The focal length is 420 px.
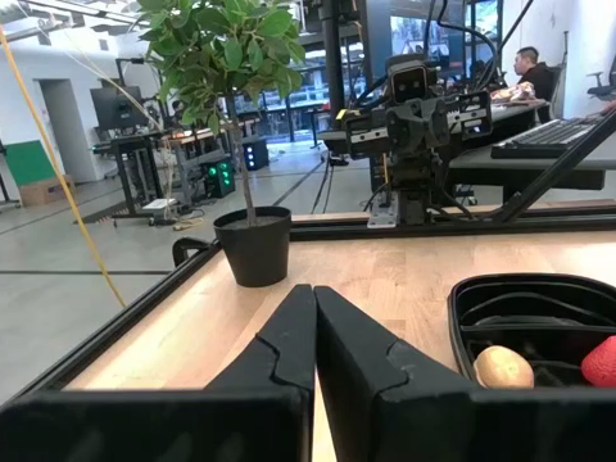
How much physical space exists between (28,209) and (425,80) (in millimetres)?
6832

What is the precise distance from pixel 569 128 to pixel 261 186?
3894 mm

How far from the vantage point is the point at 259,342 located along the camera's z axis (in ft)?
0.24

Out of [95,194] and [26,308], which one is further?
[95,194]

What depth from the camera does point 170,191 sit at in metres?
5.12

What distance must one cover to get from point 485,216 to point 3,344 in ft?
8.73

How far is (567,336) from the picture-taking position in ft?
1.21

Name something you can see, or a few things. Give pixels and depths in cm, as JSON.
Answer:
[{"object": "tupperware", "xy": [543, 298], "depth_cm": 42.8}, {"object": "tan ball", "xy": [502, 367], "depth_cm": 33.4}]

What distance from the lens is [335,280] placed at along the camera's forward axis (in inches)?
24.21

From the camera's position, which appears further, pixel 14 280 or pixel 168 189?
pixel 168 189

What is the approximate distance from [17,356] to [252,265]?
2220mm

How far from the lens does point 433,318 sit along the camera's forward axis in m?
0.49

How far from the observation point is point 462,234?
73.2 centimetres

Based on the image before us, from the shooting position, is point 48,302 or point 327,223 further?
point 48,302

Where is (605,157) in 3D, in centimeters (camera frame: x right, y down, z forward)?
(55.5, -13.8, 81.4)

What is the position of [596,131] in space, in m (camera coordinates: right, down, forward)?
(0.438, -0.152, 0.663)

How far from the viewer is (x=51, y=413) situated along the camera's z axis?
1.31 inches

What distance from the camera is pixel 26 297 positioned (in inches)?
114.23
